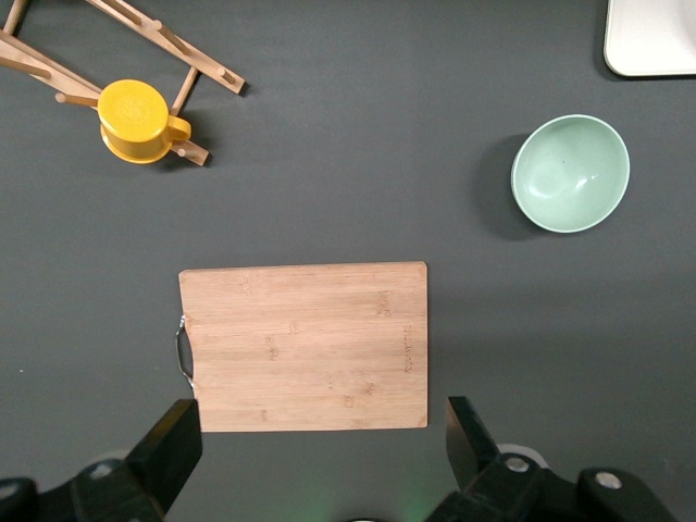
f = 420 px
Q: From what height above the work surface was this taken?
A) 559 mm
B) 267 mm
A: A)
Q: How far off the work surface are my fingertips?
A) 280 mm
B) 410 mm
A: B)
